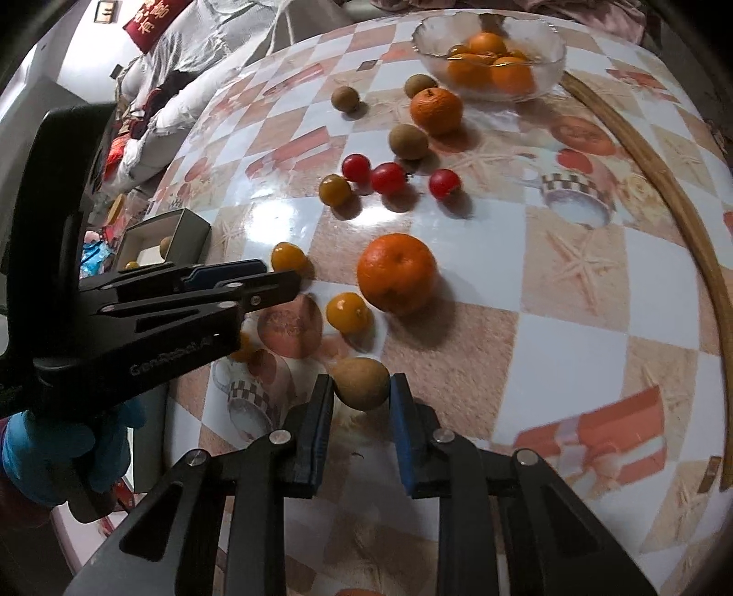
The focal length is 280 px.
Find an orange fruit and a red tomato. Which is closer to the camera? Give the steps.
Orange fruit: at (395, 270), depth ≈ 12.1 cm
Red tomato: at (355, 168), depth ≈ 16.6 cm
Depths: 12.1 < 16.6
Closer: orange fruit
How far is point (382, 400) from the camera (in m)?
0.117
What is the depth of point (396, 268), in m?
0.121
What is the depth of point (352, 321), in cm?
14.3
